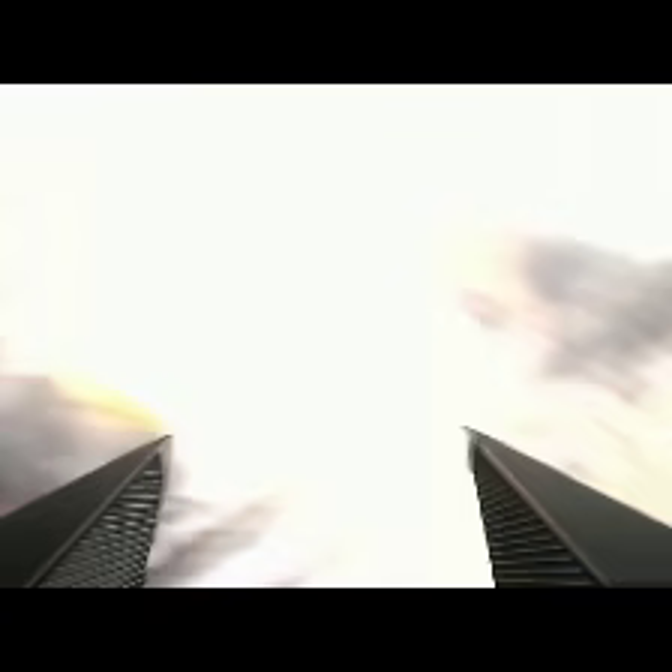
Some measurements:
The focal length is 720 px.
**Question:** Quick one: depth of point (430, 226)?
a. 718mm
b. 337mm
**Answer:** b

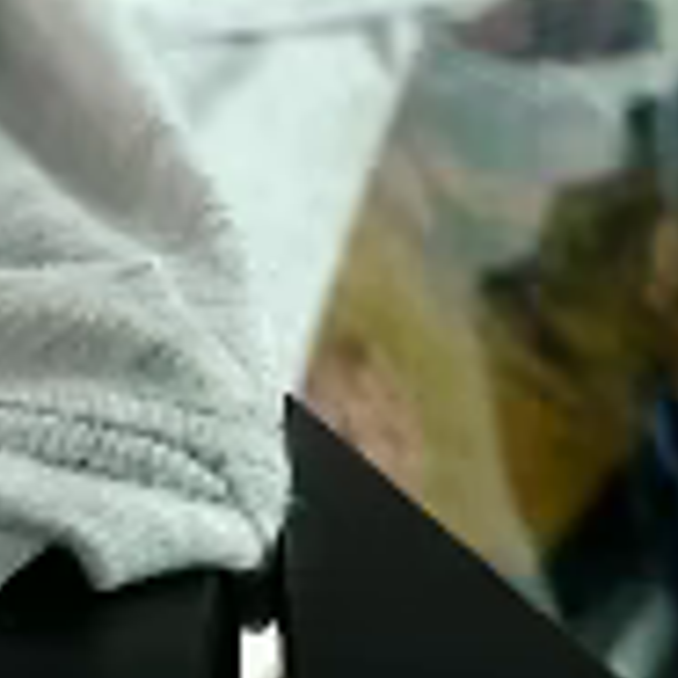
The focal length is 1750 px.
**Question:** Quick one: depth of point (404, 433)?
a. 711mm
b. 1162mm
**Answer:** a

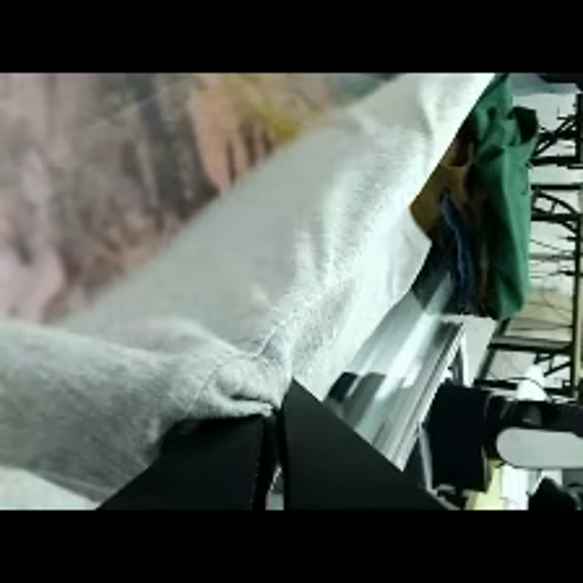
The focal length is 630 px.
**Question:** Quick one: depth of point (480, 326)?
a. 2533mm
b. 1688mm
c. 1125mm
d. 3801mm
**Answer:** c

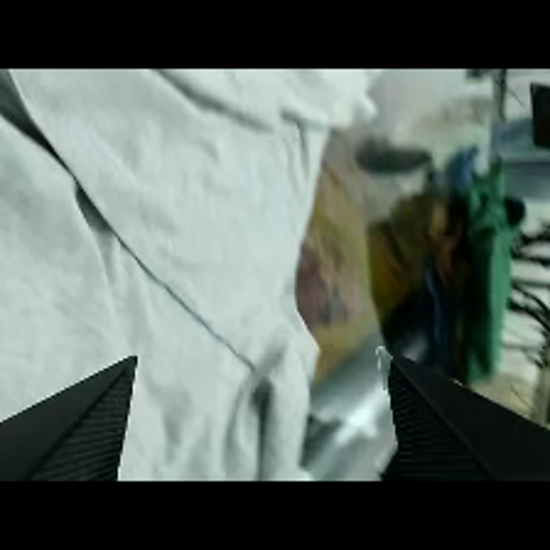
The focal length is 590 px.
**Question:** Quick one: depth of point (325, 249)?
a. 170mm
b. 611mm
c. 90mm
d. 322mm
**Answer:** b

